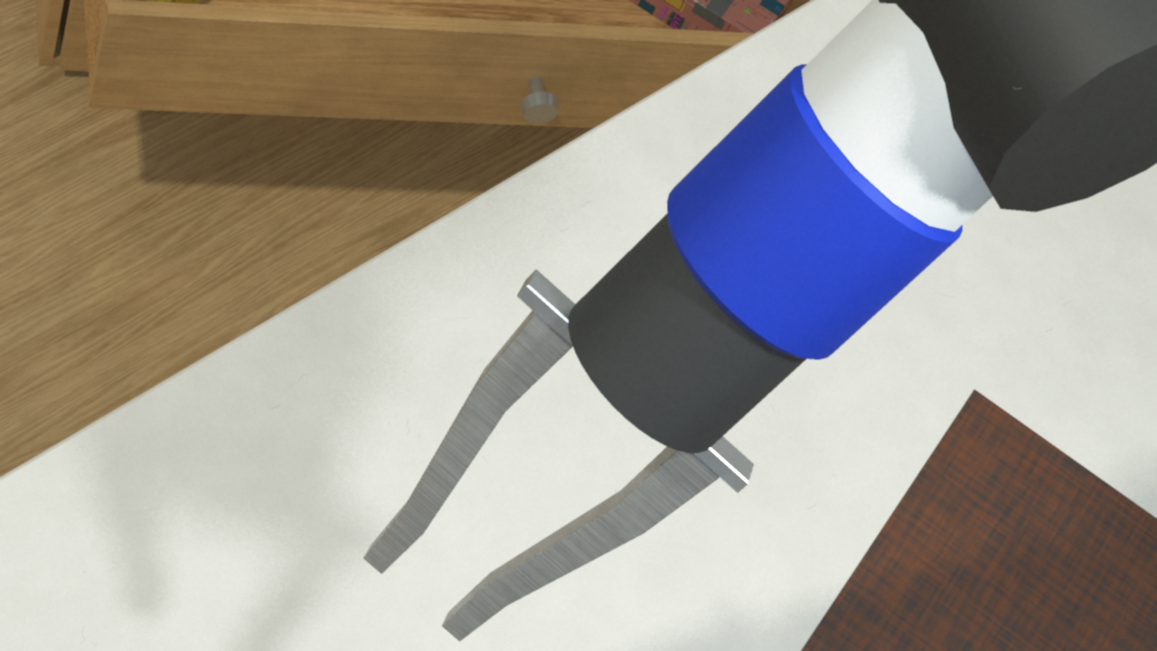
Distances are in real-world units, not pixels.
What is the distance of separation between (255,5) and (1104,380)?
2.778 ft

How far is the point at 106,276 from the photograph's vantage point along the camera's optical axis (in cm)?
184.4

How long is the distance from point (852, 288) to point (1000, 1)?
0.106m

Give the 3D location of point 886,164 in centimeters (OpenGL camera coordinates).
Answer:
(9.1, 4.8, -75.7)

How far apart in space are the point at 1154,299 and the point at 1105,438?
0.089 metres

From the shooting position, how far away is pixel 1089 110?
0.722 m

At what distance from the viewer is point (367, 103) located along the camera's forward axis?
1.799 metres

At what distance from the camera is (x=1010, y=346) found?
1.183 meters

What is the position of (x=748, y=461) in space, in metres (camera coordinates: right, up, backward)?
(0.057, -0.045, -0.851)

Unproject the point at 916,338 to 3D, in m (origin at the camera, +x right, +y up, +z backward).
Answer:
(0.155, -0.006, -1.170)

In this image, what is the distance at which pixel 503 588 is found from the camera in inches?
34.57

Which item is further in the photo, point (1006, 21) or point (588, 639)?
point (588, 639)

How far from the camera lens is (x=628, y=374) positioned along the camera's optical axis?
80.6 cm

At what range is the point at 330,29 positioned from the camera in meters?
1.718

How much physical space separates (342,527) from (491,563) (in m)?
0.063

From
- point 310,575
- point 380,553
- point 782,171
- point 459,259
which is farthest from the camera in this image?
point 459,259

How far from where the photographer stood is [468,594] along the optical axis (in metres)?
0.891

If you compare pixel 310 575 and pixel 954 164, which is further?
pixel 310 575

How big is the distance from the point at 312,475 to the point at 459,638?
0.176 metres

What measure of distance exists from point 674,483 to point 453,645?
0.692ft

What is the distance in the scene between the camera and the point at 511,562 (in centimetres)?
88.1

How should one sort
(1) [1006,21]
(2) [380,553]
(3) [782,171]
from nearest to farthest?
(1) [1006,21]
(3) [782,171]
(2) [380,553]

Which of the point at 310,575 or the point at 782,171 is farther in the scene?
the point at 310,575
